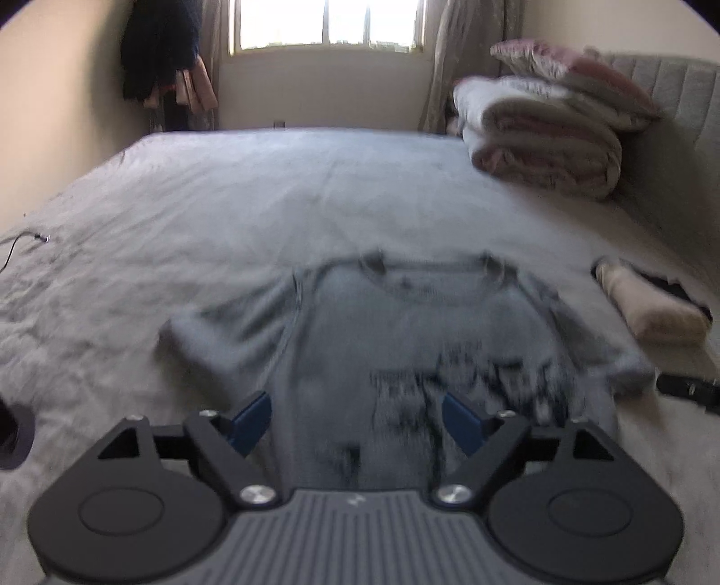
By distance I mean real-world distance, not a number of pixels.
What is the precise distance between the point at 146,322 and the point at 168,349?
6.3 centimetres

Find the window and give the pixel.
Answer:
[328, 22]

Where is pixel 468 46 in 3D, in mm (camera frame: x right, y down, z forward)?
(731, -1747, 1554)

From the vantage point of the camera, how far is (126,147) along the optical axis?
1658 millimetres

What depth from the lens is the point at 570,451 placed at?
65mm

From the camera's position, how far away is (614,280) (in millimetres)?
400

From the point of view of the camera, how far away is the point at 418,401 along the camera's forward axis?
27.3cm

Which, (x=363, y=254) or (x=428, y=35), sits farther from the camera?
(x=428, y=35)

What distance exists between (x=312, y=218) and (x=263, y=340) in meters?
0.294

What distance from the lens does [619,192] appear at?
0.765 m

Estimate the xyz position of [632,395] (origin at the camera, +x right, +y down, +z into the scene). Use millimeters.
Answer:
(311, 87, 273)

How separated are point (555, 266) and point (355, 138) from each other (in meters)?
0.902

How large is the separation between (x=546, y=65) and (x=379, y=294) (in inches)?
38.98

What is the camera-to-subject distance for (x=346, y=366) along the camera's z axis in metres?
0.300

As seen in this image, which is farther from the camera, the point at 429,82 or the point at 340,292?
the point at 429,82

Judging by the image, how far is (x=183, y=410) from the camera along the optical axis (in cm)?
25.2

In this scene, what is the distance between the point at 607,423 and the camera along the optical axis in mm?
247

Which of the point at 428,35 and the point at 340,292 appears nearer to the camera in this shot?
the point at 340,292
